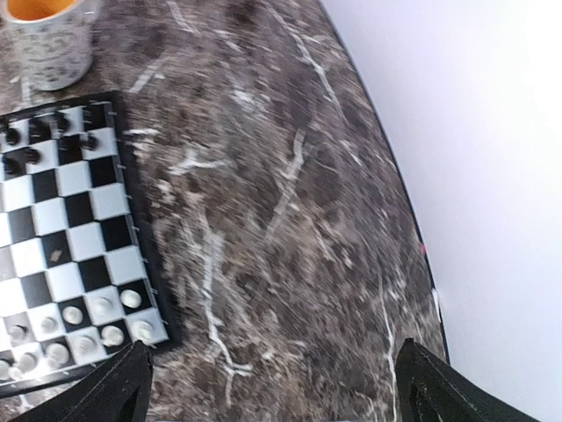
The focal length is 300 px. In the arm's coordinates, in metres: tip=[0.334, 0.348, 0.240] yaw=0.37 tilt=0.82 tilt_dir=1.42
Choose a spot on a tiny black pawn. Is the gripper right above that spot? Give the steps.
Tiny black pawn: at (32, 154)
Going straight down, the gripper lands at: (174, 310)
Gap right in the picture: about -0.165 m
Gap up in the picture: about 0.141 m
Picture right, in the arm's axes = (cos(yaw), sin(yaw)) = (cos(0.37), sin(0.37)) = (0.932, 0.362)
Picture up, in the arm's axes = (-sin(yaw), cos(yaw)) = (-0.362, 0.932)
Move = gap right * picture right + gap up * picture up = -0.165 * (0.932, 0.362) + 0.141 * (-0.362, 0.932) = (-0.205, 0.072) m
New position = tip + move = (0.334, 0.348) + (-0.205, 0.072) = (0.129, 0.420) m
Length of the move = sqrt((-0.205)^2 + 0.072^2) = 0.217 m
Lined up (within 0.02 m)? 0.217 >= 0.02, so no
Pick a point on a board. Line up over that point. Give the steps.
Board: at (84, 290)
Going straight down, the gripper lands at: (174, 310)
Gap right in the picture: about -0.089 m
Gap up in the picture: about 0.014 m
Picture right, in the arm's axes = (cos(yaw), sin(yaw)) = (cos(0.37), sin(0.37)) = (0.932, 0.362)
Picture up, in the arm's axes = (-sin(yaw), cos(yaw)) = (-0.362, 0.932)
Move = gap right * picture right + gap up * picture up = -0.089 * (0.932, 0.362) + 0.014 * (-0.362, 0.932) = (-0.088, -0.019) m
New position = tip + move = (0.334, 0.348) + (-0.088, -0.019) = (0.246, 0.329) m
Length of the move = sqrt((-0.088)^2 + (-0.019)^2) = 0.090 m
Already lined up (within 0.02 m)? 0.090 >= 0.02, so no
